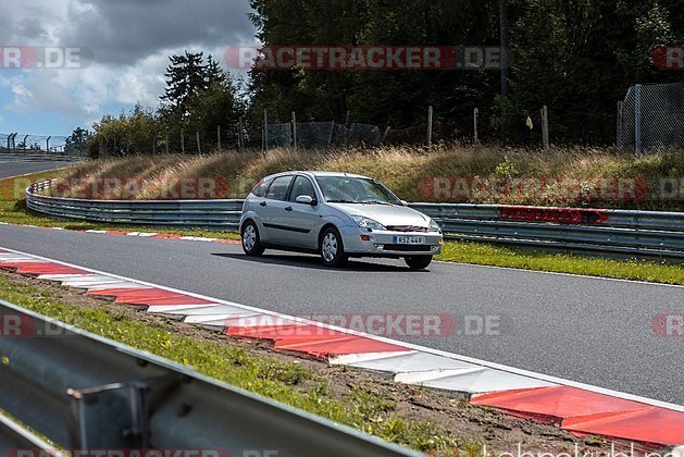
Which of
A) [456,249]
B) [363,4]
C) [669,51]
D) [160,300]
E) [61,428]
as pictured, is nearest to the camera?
[61,428]

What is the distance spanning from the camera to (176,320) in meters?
8.58

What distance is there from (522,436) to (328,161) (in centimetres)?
2437

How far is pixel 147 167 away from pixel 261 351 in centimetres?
3459

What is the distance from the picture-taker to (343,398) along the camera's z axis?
5463mm

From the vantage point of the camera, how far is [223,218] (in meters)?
22.8

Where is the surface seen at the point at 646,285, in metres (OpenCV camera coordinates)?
(4.14, 0.78, 11.39)

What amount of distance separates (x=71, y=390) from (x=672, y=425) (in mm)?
3697

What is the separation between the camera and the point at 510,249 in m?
16.2

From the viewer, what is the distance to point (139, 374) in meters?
2.38

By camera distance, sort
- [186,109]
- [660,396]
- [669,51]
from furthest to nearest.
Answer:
[186,109] → [669,51] → [660,396]

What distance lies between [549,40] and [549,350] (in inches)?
1017

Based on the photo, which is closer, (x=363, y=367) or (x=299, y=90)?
(x=363, y=367)

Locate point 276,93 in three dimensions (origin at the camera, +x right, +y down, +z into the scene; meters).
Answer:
(-3.94, -8.19, 51.04)

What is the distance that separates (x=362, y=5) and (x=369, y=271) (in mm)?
36316

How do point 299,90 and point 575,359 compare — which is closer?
point 575,359

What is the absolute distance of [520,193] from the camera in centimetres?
2082

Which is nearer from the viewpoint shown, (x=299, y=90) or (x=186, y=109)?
(x=299, y=90)

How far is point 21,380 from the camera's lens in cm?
304

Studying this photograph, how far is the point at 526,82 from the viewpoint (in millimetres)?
29704

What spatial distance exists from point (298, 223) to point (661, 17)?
16.4 meters

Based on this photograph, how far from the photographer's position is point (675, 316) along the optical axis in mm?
8745

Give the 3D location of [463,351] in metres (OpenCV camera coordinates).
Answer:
(1.02, 1.03, 7.03)
